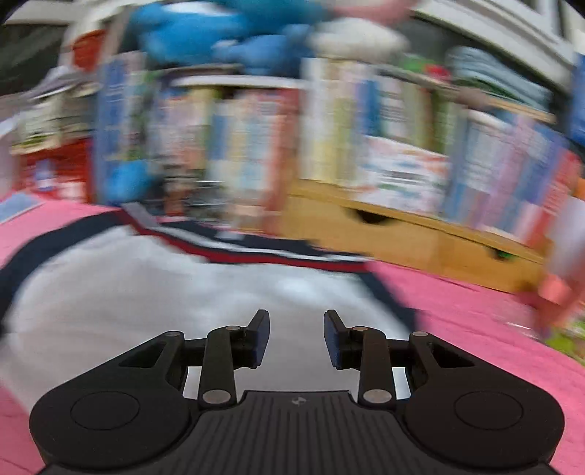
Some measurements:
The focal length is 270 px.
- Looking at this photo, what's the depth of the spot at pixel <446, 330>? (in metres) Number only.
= 0.268
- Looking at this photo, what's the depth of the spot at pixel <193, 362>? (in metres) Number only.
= 0.080
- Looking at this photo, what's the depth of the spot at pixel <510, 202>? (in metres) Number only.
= 0.363
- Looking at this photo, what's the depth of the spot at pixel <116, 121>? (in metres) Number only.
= 0.341
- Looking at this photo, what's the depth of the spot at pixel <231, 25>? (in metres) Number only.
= 0.300
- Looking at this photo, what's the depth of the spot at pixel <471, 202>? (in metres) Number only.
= 0.359
